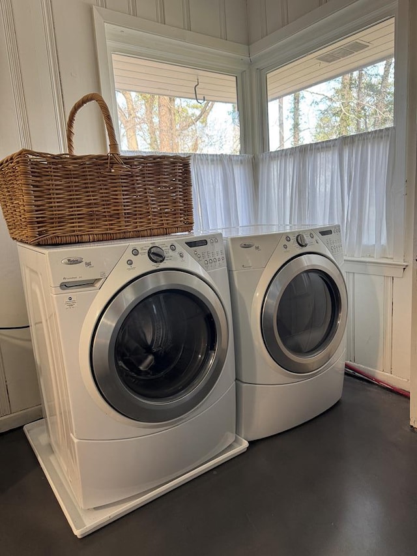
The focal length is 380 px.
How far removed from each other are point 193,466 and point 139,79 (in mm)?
2105

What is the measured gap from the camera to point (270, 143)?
2705 millimetres

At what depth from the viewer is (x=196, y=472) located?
1.50m

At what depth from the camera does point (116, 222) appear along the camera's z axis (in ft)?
4.72

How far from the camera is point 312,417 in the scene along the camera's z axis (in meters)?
1.85

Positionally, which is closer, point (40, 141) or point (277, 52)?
point (40, 141)

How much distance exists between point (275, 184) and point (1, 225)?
5.57 feet

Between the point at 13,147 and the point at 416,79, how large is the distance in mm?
1930

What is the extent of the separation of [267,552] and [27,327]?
146cm

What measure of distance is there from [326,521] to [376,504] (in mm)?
197

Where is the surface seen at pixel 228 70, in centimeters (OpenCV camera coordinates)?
(14, -143, 262)

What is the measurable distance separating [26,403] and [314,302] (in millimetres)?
1554

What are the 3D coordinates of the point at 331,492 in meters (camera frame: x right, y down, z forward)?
(0.45, 0.78, 1.39)

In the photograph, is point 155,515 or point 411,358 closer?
point 155,515

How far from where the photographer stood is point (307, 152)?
234 centimetres

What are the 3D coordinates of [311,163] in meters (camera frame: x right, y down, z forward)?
(0.63, -0.70, 2.33)

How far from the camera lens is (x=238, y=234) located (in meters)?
1.68

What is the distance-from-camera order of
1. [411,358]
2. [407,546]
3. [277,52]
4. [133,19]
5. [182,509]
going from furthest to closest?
[277,52] > [133,19] > [411,358] > [182,509] > [407,546]

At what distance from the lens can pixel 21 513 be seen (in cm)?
138

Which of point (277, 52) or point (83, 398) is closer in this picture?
point (83, 398)

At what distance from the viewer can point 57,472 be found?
5.13 feet

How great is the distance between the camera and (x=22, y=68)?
1824mm

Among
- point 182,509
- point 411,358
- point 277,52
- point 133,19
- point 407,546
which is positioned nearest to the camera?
point 407,546
